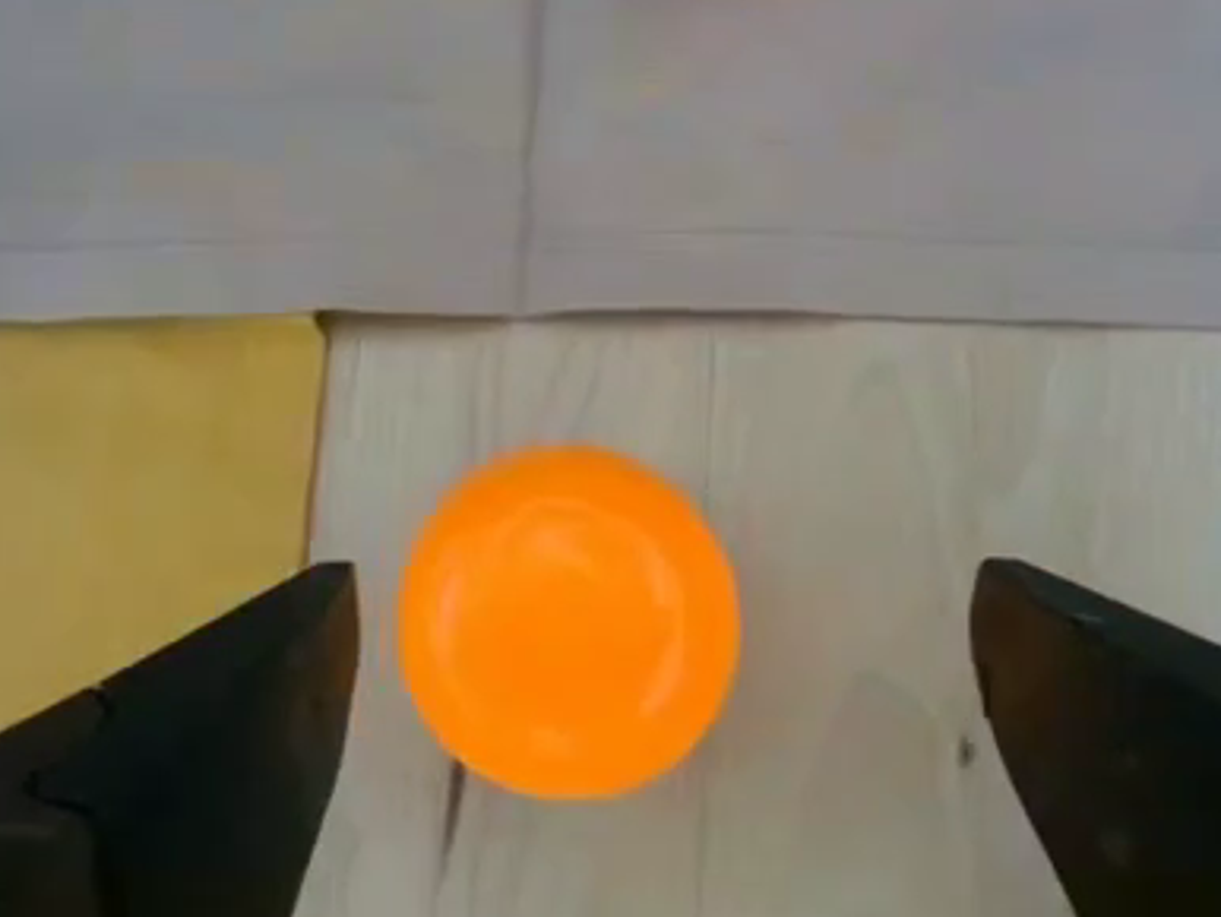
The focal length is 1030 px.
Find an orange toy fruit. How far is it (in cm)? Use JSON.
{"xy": [570, 615], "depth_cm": 13.7}
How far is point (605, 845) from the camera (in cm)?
15.8
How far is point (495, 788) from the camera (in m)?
0.161
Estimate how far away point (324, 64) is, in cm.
19.8
